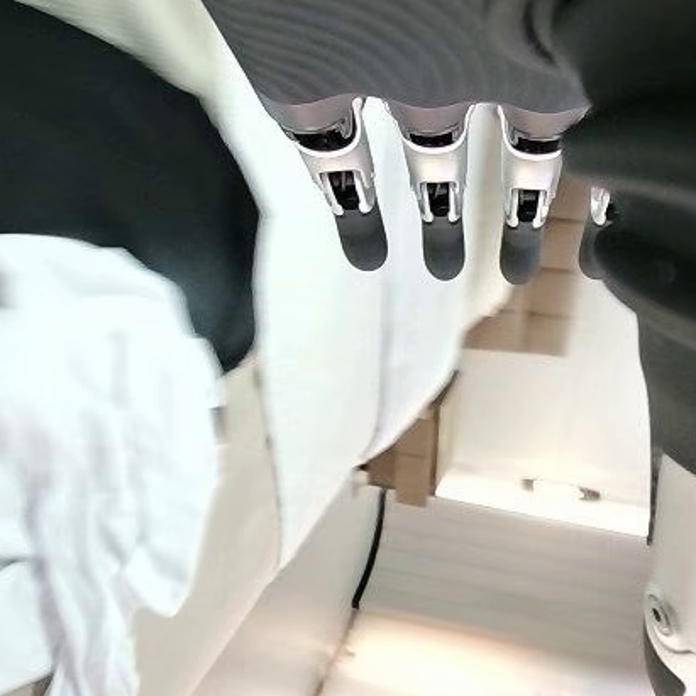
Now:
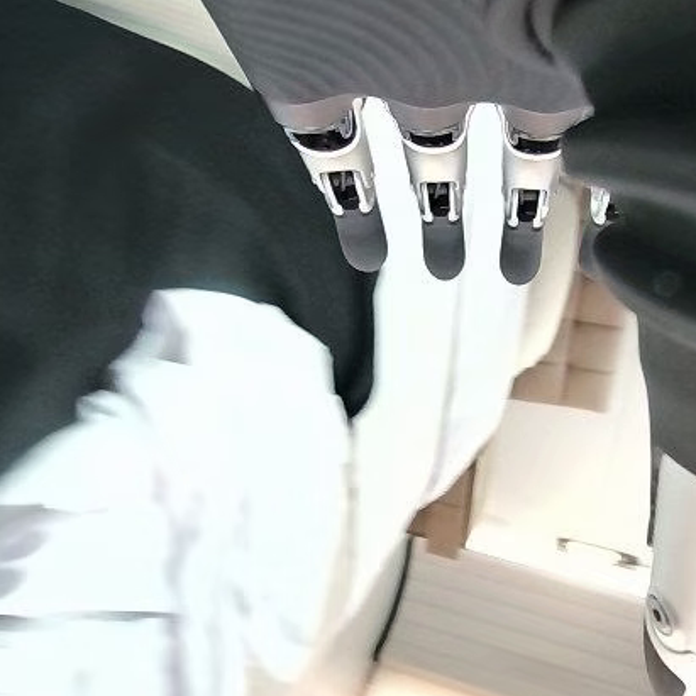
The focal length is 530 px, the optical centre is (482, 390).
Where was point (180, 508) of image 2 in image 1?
[25, 455]
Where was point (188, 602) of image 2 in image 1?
[50, 545]
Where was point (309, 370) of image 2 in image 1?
[160, 313]
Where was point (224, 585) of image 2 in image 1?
[95, 529]
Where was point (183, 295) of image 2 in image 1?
out of view
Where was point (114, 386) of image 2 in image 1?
out of view
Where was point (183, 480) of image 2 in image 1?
[21, 426]
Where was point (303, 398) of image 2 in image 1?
[162, 343]
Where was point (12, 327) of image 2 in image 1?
out of view
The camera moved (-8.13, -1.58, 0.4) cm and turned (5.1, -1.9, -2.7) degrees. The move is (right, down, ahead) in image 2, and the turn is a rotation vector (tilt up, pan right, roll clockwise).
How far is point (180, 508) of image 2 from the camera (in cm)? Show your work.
Same point in image 1: (25, 455)
Lens distortion: small
With the camera's turn undone = (25, 455) rotated by (-5.1, 1.9, 2.7) degrees = (46, 480)
Disparity in x = 46 - 180 = -134 px
Pixels from centre = 46 - 482 = -436 px
Depth = (focal length · move right - pixels from centre · move ahead) / disparity = (530 · (-8.13) - (-436) · 0.4) / (-134) = (-4308.9 - (-174.4)) / (-134) = -4134.5 / (-134) = 30.9 cm
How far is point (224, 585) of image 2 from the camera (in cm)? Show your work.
Same point in image 1: (95, 529)
Lens distortion: small
With the camera's turn undone = (95, 529) rotated by (-5.1, 1.9, 2.7) degrees = (105, 558)
Disparity in x = 105 - 224 = -119 px
Pixels from centre = 105 - 482 = -377 px
Depth = (focal length · move right - pixels from centre · move ahead) / disparity = (530 · (-8.13) - (-377) · 0.4) / (-119) = (-4308.9 - (-150.8)) / (-119) = -4158.1 / (-119) = 34.9 cm
